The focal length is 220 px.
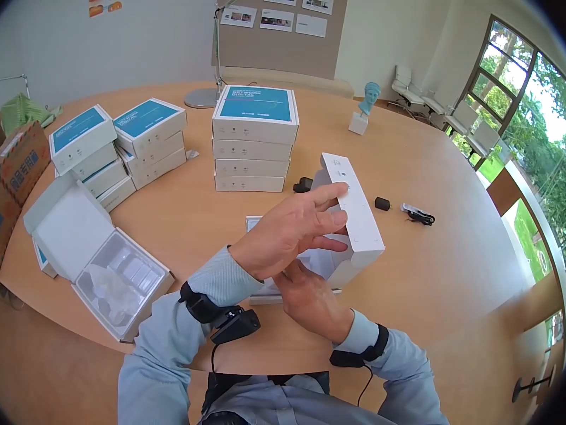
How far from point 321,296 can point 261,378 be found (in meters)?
0.383

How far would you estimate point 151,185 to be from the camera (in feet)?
1.708

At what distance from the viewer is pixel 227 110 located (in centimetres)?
40.9

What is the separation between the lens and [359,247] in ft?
0.804

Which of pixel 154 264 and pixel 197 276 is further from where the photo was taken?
pixel 154 264

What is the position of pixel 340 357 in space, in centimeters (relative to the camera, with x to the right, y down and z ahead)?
(10.5, 25.3, 31.2)

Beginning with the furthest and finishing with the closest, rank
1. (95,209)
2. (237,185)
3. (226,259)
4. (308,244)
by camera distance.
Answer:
(237,185) → (95,209) → (308,244) → (226,259)

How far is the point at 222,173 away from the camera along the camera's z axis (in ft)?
1.638

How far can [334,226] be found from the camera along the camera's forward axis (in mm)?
211

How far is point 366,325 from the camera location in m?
0.294

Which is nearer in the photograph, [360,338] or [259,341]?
[360,338]

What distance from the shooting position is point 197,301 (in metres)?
0.226

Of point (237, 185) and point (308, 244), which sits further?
point (237, 185)

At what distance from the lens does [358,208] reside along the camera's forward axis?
281 mm

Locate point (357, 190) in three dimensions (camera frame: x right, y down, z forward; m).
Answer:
(0.108, -0.031, 0.303)

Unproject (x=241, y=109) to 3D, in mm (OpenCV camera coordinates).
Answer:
(-85, -218, 416)

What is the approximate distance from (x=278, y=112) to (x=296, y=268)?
319 mm

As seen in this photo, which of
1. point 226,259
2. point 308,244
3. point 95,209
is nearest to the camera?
point 226,259

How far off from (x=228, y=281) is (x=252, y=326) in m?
0.068

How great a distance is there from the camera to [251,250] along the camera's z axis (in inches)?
8.57

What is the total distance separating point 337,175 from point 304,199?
9.8 cm

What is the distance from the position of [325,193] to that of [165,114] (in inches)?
18.22

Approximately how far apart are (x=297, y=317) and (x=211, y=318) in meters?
0.127
